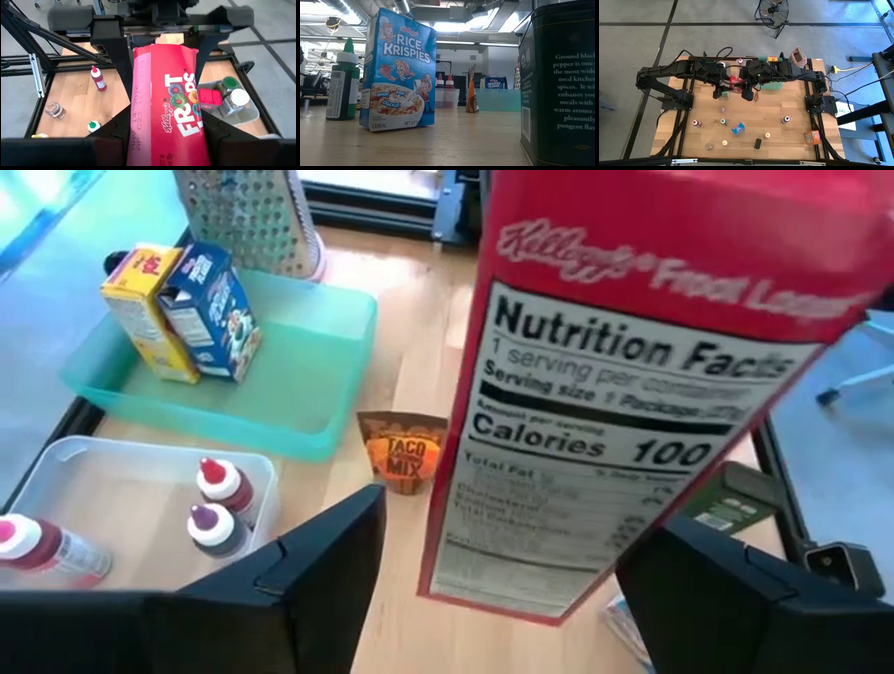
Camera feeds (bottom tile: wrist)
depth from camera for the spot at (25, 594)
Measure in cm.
Roughly 3.6 cm from the viewpoint.
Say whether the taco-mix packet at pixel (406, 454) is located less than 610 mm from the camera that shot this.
yes
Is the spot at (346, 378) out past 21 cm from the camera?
yes
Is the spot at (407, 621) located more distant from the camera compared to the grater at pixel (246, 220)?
no
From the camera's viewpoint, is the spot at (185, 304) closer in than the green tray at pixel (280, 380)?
yes
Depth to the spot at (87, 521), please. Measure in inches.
Approximately 15.8 in.
